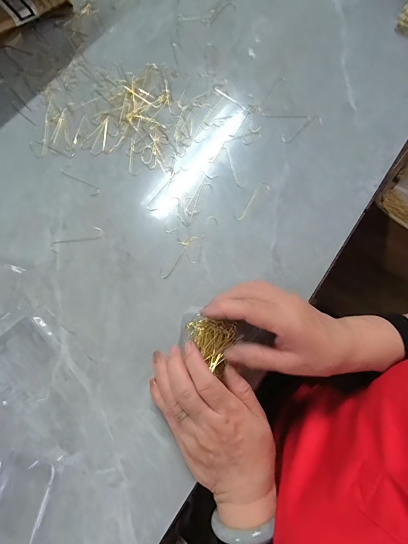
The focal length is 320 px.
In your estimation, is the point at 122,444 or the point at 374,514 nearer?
the point at 374,514

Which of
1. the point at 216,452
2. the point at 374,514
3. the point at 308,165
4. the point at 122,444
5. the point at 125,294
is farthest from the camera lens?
the point at 308,165

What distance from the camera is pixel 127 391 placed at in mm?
322

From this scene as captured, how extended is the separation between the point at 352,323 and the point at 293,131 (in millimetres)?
265

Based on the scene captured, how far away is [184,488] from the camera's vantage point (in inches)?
11.65

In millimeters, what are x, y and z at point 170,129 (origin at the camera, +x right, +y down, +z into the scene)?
(-46, -191, 425)

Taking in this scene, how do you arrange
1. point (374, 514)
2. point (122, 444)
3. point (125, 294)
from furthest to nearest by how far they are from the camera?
point (125, 294) > point (122, 444) > point (374, 514)

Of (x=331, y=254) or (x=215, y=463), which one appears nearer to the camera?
(x=215, y=463)

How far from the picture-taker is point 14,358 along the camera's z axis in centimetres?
33.4

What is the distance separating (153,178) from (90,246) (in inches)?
4.54

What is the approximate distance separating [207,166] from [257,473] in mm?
339

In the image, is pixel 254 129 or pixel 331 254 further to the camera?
pixel 254 129

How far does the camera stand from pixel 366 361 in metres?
0.299

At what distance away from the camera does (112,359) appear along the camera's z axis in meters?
0.332

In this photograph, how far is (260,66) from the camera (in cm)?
45.8

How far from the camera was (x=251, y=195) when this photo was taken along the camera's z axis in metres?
0.394

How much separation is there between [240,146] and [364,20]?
1.014 ft

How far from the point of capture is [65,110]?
0.437 meters

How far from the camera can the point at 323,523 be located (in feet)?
0.700

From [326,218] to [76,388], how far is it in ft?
1.106

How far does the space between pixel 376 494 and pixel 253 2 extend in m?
0.645

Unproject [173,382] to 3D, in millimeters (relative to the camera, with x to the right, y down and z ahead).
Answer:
(-28, 100, 287)

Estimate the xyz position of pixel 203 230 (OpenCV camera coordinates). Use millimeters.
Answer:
(-1, -50, 378)
